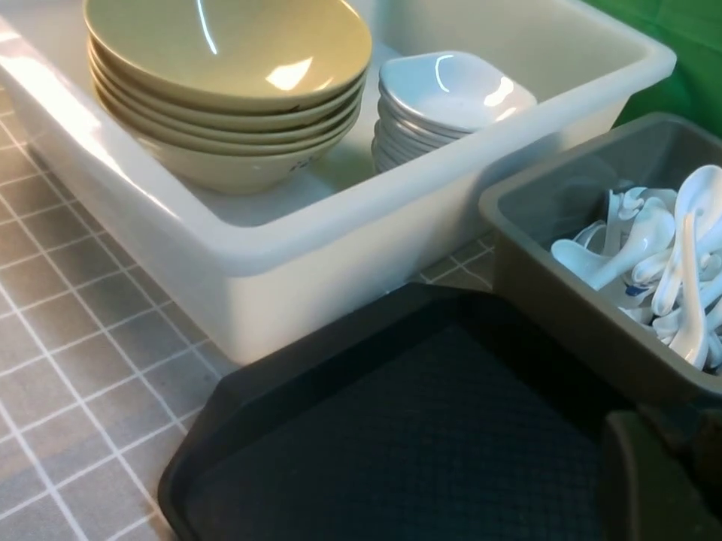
<question>What is the distance between the camera and the spot at (368,451)?</question>
<answer>45.1 centimetres</answer>
<question>Can you tell how far the spot at (374,476) is from the camera?</question>
<answer>43.8 centimetres</answer>
<question>I'd like the distance from the camera to the spot at (277,333).</question>
<answer>47.5 centimetres</answer>
<question>Given the spot at (329,71) and the spot at (275,362), return the one farther from the camera.</question>
<answer>the spot at (329,71)</answer>
